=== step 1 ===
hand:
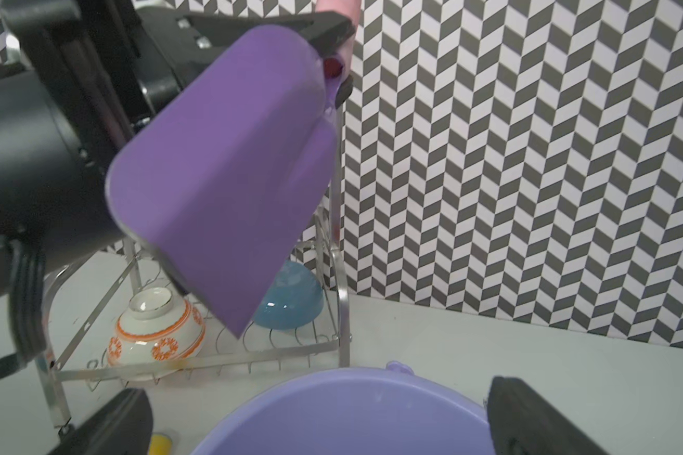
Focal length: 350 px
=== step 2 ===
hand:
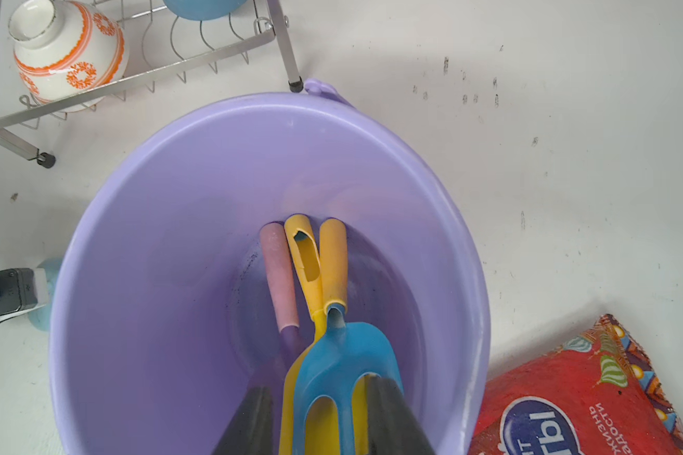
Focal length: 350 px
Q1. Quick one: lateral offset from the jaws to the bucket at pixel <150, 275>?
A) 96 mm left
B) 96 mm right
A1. A) 96 mm left

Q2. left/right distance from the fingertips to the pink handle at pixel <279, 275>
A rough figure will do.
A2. 17 mm left.

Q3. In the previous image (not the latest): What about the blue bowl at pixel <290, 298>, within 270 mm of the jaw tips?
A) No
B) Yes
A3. A) No

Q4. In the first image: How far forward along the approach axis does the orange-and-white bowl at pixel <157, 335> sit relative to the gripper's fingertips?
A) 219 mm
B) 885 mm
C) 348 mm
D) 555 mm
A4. A) 219 mm

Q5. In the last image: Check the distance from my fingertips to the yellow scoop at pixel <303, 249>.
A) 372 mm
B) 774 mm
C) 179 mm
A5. C) 179 mm

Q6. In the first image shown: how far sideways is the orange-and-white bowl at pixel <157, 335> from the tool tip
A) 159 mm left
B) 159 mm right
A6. A) 159 mm left

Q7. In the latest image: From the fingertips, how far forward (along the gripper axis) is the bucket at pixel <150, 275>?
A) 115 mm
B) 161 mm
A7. A) 115 mm

